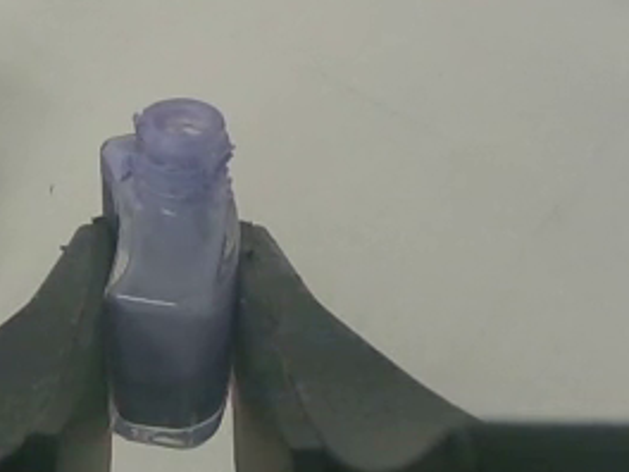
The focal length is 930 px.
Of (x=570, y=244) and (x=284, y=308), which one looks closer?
(x=284, y=308)

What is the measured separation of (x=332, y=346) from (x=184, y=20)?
61.7 centimetres

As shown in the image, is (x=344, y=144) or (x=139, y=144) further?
(x=344, y=144)

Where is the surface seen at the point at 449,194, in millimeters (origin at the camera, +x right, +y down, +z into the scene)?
(81, -27, 587)

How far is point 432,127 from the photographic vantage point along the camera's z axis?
60.6 cm

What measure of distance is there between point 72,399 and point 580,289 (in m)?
0.500

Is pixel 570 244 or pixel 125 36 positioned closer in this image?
pixel 570 244

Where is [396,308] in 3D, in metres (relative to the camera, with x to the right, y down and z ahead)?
(0.047, 0.042, 0.569)

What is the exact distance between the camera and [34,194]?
65.5 centimetres

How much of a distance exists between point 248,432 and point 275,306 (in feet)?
0.053

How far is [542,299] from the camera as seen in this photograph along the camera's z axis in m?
0.553

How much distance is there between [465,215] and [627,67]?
0.136 metres

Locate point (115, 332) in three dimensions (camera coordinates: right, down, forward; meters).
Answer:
(-0.021, 0.010, 0.096)

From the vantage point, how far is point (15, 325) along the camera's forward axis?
3.80 inches

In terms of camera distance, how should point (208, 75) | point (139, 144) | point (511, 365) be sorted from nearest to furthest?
1. point (139, 144)
2. point (511, 365)
3. point (208, 75)

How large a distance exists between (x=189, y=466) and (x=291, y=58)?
280mm

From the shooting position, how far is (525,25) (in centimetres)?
61.8

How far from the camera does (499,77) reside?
609mm

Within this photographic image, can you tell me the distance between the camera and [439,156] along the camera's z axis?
0.598 metres

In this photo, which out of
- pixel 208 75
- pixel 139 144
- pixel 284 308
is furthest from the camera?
pixel 208 75

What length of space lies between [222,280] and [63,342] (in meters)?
0.033

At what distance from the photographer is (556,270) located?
55.8 cm

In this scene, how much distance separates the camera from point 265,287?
0.371 feet
